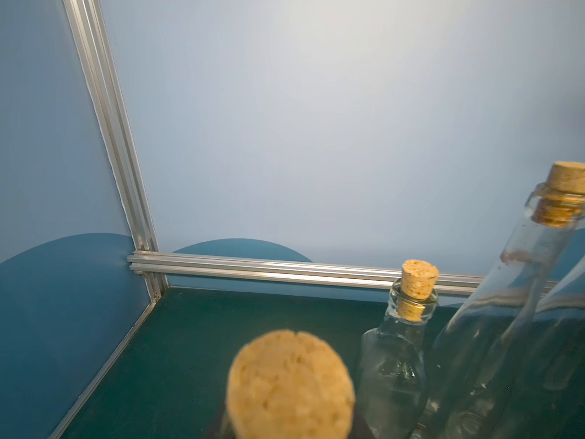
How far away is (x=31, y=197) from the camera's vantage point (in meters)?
0.311

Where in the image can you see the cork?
(289, 383)

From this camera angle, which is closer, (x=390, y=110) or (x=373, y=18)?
(x=373, y=18)

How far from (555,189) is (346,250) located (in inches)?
14.63

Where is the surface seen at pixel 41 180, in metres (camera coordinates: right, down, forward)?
(-0.337, -0.049, 0.323)

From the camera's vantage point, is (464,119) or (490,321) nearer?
(490,321)

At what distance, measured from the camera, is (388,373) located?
0.580 feet

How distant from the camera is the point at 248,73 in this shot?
401 mm

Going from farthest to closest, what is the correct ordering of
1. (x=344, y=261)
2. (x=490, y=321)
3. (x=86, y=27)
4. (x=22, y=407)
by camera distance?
(x=344, y=261), (x=86, y=27), (x=22, y=407), (x=490, y=321)

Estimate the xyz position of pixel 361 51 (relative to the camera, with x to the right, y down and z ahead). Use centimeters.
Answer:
(10.2, -23.0, 38.6)

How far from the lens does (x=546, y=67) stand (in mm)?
388

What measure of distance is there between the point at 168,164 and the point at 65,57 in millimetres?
182

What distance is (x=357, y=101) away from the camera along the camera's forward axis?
1.350ft

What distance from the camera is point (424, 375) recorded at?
18.1 cm

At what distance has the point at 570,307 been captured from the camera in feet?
0.672

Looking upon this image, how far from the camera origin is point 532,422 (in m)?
0.226

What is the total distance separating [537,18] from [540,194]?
0.359 m

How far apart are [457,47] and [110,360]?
69.7 cm
